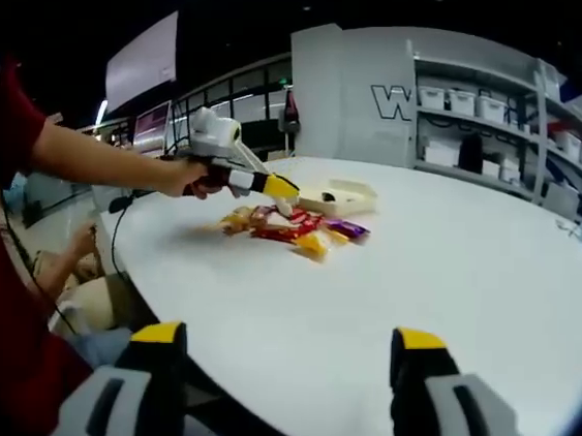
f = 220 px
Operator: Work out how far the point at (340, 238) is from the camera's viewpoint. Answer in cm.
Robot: 31.1 centimetres
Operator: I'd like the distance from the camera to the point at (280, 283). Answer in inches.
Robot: 9.1 inches
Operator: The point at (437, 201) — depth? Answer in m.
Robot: 0.506 metres
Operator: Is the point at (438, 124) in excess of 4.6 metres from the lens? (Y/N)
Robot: N
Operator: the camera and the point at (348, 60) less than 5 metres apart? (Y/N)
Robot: Y
